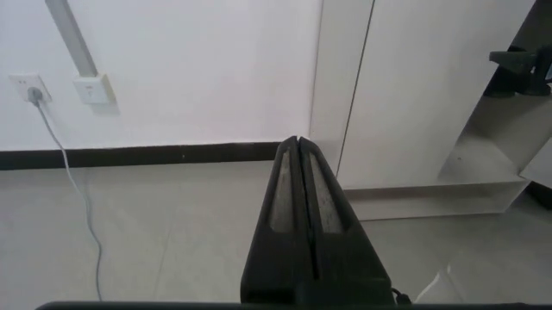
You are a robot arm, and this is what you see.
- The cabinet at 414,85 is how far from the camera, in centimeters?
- 47 centimeters.
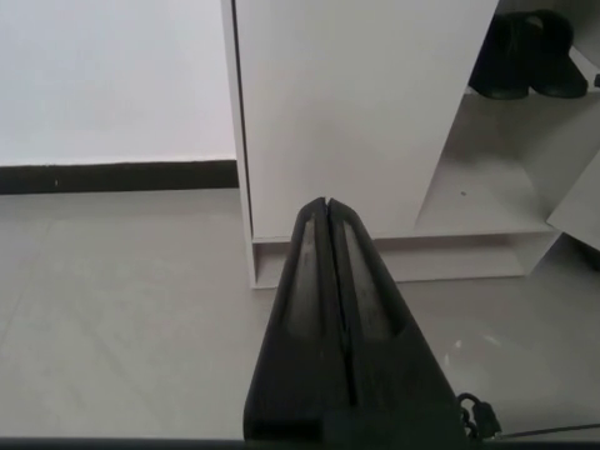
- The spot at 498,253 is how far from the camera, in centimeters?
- 75 centimeters.
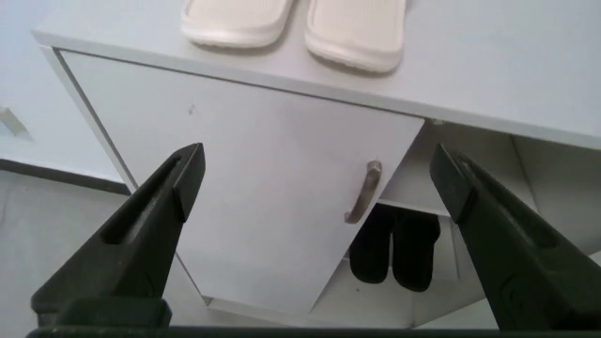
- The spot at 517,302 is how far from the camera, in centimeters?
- 8 centimeters.
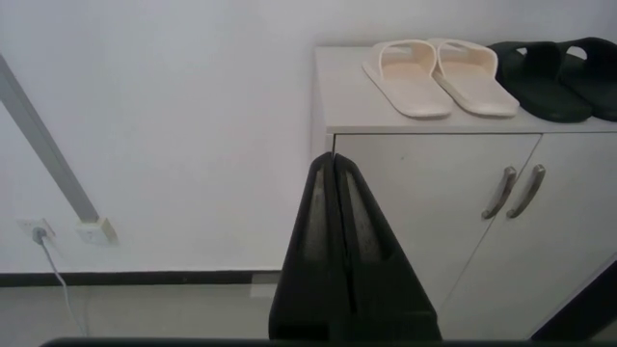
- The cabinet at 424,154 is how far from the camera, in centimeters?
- 36 centimeters.
